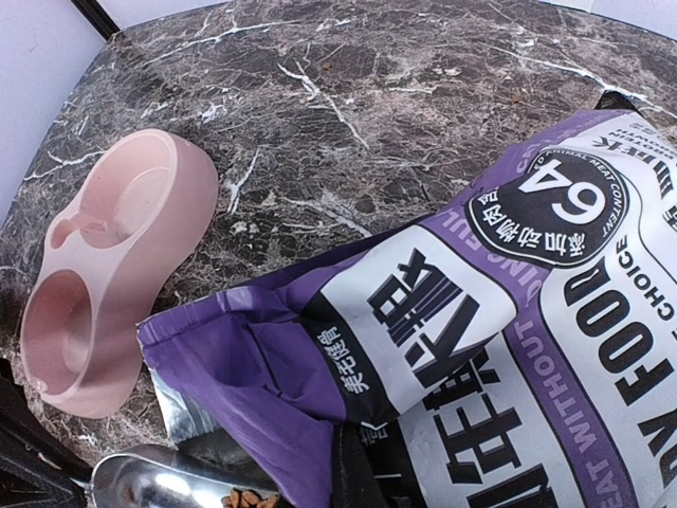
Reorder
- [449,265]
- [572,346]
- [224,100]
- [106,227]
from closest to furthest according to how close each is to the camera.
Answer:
1. [572,346]
2. [449,265]
3. [106,227]
4. [224,100]

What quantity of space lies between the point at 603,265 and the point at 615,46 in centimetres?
40.7

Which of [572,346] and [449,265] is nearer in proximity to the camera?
[572,346]

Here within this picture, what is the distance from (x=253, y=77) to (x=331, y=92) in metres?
0.10

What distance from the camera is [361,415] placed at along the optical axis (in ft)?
0.31

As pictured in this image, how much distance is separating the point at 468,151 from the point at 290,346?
24.4cm

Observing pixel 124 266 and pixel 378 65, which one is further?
pixel 378 65

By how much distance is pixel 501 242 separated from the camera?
10.2cm

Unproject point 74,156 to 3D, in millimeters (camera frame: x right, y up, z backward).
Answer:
(-374, 145, -430)

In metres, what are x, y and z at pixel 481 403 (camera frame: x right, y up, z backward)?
(0.045, -0.044, -0.094)

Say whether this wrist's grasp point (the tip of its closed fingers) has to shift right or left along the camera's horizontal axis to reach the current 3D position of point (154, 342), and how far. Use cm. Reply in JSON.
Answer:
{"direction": "left", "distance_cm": 5.6}

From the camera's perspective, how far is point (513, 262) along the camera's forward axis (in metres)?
0.10

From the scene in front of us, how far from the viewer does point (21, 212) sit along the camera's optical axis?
431 millimetres

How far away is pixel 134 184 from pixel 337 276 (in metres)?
0.32

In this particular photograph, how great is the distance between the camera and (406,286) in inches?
4.42

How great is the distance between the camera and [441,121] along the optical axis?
299 mm

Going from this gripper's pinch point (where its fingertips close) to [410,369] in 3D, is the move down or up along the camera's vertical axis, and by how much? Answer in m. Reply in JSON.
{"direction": "up", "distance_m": 0.020}

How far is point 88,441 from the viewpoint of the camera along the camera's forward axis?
10.88 inches

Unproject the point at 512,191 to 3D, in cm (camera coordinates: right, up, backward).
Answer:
(6.1, 2.1, -10.9)

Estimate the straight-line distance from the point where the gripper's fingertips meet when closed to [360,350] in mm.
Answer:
28

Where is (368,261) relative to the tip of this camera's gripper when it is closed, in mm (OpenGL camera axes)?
(13, 49, -31)

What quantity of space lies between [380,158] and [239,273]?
154 millimetres

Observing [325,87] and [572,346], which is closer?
[572,346]

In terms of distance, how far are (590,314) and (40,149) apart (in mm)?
726

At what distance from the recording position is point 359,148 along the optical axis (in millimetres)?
309

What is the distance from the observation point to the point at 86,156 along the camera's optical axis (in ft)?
1.38

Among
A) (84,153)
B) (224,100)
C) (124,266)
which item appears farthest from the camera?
(84,153)
